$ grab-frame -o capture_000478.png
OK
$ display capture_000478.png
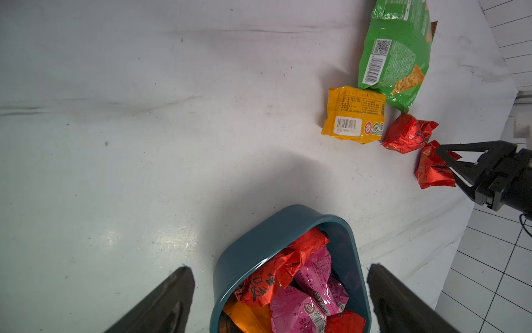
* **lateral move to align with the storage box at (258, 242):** 1.1 cm to the left
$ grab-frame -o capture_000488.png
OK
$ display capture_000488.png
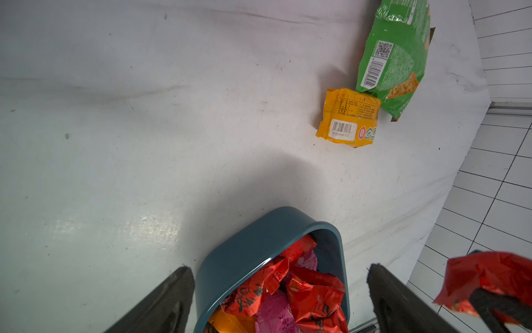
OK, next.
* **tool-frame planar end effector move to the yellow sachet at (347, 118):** 8.6 cm to the right / 3.9 cm up
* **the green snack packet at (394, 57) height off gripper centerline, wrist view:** 9.5 cm up
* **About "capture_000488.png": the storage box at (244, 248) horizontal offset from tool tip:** 2.5 cm to the left
